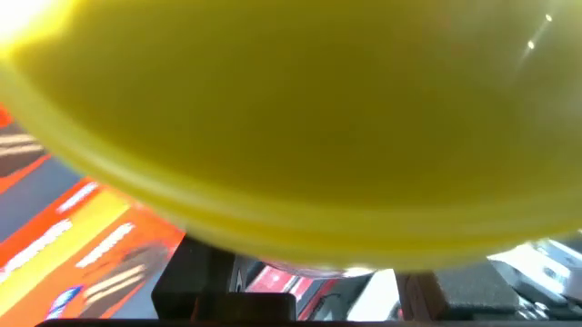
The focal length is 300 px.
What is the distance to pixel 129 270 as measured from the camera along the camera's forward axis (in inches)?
8.86

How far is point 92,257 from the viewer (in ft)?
0.617

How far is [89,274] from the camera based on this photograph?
195 mm

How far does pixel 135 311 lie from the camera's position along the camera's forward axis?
24.1 centimetres
